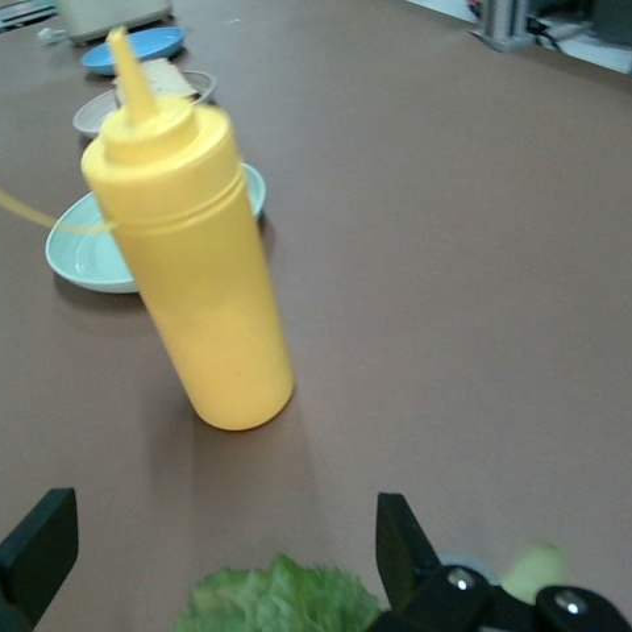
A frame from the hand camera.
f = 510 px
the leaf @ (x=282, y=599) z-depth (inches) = 8.1
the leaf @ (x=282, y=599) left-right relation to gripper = right
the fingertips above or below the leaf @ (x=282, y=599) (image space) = above
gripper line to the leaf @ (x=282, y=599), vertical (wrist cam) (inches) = down by 2.4
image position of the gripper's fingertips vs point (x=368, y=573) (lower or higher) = higher
